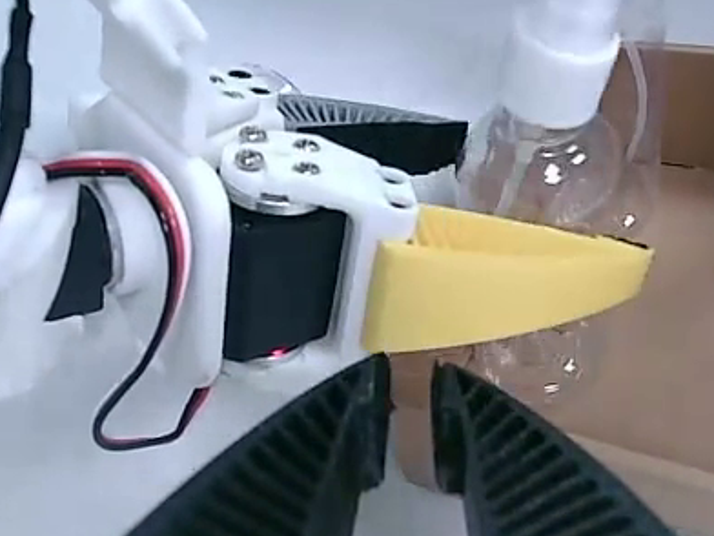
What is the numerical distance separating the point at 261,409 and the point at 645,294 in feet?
0.427

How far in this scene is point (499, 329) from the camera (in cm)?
16.1

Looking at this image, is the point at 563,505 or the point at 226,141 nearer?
the point at 563,505

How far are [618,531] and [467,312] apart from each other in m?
0.070

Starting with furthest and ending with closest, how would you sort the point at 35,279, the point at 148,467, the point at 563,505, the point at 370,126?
1. the point at 148,467
2. the point at 370,126
3. the point at 35,279
4. the point at 563,505

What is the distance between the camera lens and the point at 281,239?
14.4 cm

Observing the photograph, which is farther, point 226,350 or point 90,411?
point 90,411

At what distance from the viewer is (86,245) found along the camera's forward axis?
142 mm

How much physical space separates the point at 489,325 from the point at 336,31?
0.882 feet

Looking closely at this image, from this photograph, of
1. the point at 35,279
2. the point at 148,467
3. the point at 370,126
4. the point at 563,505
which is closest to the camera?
the point at 563,505

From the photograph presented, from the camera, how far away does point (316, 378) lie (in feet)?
0.536

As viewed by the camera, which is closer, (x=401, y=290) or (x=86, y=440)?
(x=401, y=290)

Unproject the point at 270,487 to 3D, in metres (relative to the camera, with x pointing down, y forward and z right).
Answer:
(0.027, 0.102, -0.010)

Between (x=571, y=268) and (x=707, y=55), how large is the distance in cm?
11.0

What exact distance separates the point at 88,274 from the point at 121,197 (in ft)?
0.046

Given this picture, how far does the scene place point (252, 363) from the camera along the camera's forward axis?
15.9 cm

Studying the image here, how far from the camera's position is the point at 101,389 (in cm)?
29.8

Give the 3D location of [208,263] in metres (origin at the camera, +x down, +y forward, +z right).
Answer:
(-0.001, 0.140, -0.024)

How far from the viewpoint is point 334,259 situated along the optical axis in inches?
5.99

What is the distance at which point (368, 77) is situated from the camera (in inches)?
14.58

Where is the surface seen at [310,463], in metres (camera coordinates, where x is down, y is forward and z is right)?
(0.025, 0.108, -0.006)

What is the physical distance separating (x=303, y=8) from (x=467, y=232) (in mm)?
286

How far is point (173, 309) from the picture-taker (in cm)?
14.3
